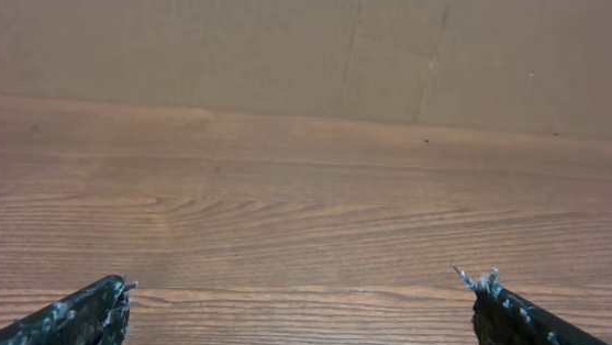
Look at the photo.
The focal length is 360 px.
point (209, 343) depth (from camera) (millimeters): 256
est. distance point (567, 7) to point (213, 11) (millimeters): 573
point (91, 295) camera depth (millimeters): 80
